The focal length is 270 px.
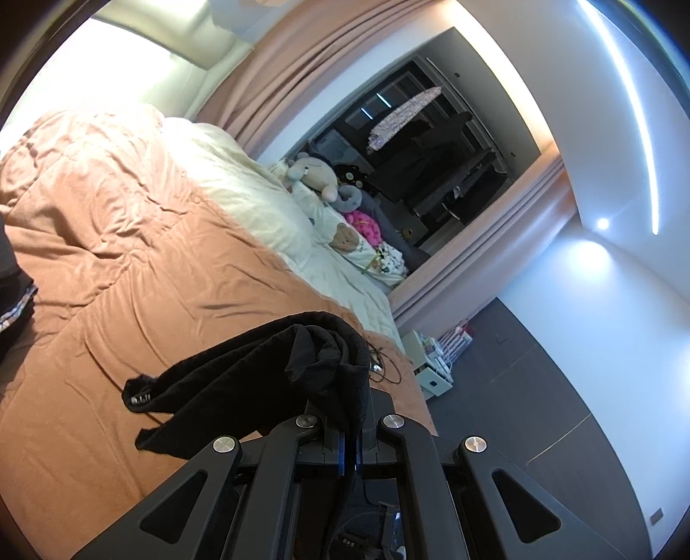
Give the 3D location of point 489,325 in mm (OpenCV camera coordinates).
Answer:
(1157, 220, 1906)

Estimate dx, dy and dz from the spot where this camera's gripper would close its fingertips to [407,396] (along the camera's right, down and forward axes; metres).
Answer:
(0.239, 0.345, 0.824)

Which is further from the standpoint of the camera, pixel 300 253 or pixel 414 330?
pixel 414 330

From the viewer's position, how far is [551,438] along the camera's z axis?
41.35 inches

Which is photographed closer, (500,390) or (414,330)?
(500,390)

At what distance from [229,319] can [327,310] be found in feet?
1.488

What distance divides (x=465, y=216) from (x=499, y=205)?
1.189 ft

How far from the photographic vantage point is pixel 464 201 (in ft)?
6.063

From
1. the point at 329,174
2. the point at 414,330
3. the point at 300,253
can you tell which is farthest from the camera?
the point at 414,330

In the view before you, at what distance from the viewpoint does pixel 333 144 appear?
204.2 cm

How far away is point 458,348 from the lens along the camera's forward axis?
1.892 metres

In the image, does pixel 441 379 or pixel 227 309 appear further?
pixel 441 379

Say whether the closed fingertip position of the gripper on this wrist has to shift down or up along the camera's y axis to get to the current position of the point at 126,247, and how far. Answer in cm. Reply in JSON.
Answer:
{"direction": "up", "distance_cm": 14.4}

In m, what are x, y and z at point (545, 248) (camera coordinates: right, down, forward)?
(1.635, -0.412, 1.690)

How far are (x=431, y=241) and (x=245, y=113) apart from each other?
2.047 m

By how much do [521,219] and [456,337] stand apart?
1.006m

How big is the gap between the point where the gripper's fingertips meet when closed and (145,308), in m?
0.467

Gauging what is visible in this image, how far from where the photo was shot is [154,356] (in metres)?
0.361

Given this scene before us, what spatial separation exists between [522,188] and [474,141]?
91.6 cm

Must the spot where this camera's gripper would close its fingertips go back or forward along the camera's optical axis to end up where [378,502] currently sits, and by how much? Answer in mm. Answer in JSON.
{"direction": "forward", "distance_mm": 322}

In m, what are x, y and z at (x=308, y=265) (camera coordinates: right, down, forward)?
(-0.159, -0.142, 1.132)

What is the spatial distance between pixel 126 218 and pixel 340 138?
2.060 meters

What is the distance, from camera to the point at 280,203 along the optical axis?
111.9 centimetres

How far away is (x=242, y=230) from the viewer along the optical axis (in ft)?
2.769

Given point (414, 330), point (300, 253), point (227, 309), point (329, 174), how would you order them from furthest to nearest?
point (414, 330), point (329, 174), point (300, 253), point (227, 309)

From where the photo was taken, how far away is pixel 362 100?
184.2 centimetres

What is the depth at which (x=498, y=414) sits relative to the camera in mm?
1437
